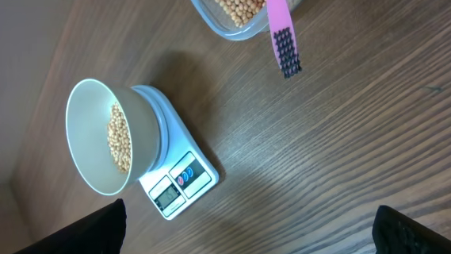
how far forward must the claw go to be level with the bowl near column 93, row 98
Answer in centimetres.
30 centimetres from the fingertips.
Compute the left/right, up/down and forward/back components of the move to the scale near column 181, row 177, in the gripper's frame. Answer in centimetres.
Shift 11 centimetres to the left, 17 centimetres down and 26 centimetres forward.
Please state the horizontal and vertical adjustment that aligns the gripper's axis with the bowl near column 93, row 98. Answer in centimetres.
To line the gripper up with the bowl near column 93, row 98 in its own frame, it should move 25 centimetres to the left and 6 centimetres down.
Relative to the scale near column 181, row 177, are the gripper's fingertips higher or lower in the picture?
In the picture, the gripper's fingertips appear lower than the scale near column 181, row 177.
